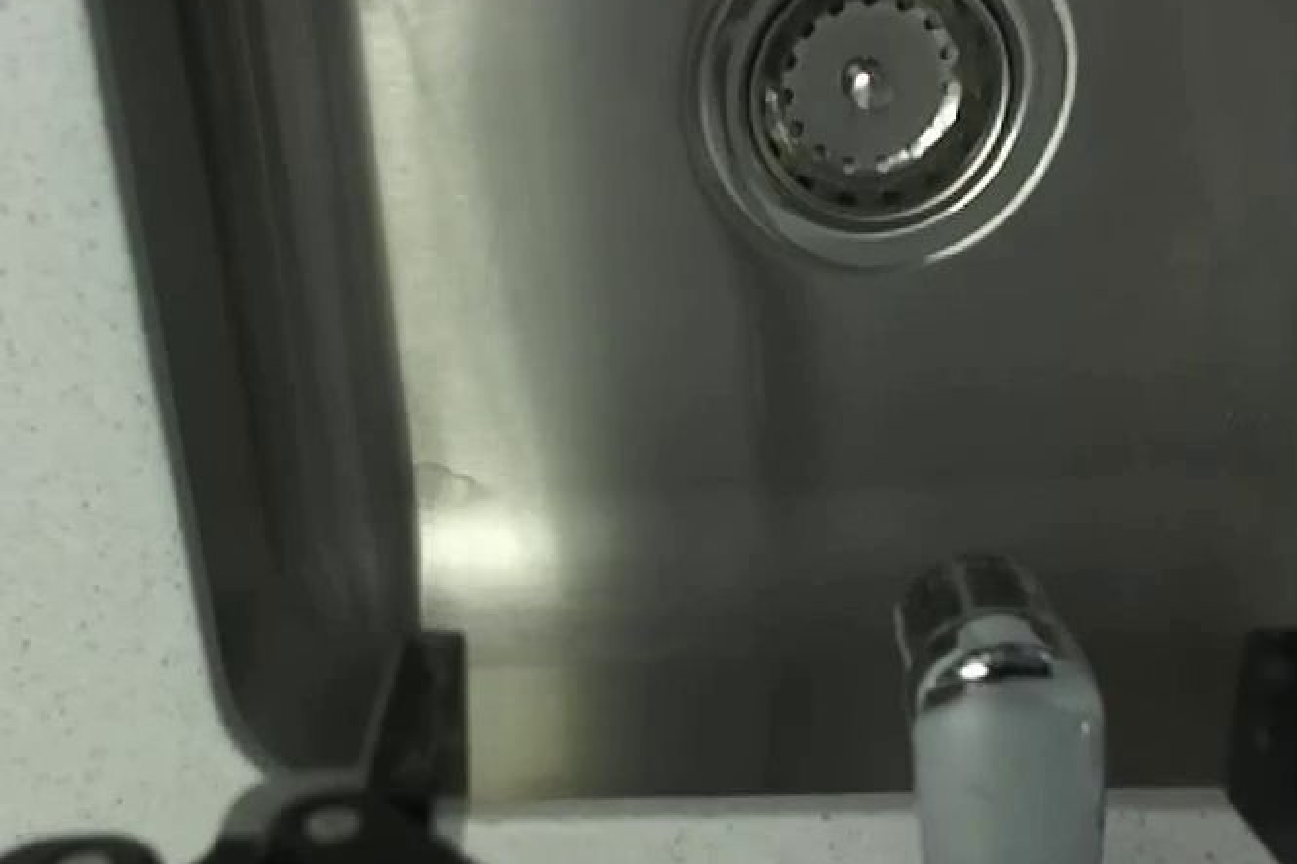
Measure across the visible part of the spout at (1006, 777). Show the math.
True span ≈ 2.6 cm
Opposite edges: (911, 780), (1104, 775)
Span in pixels = √((1104 − 911)² + (780 − 775)²) = 193 px
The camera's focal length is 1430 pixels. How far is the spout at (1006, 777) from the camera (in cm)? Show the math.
Distance = focal length × true span ÷ span in pixels = 1430 × 2.6 ÷ 193 = 19.3 cm
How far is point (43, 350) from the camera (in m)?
0.33
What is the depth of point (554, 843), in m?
0.39
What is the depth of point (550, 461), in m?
0.51
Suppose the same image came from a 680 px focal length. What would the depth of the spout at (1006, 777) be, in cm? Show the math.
Distance = focal length × true span ÷ span in pixels = 680 × 2.6 ÷ 193 = 9.2 cm
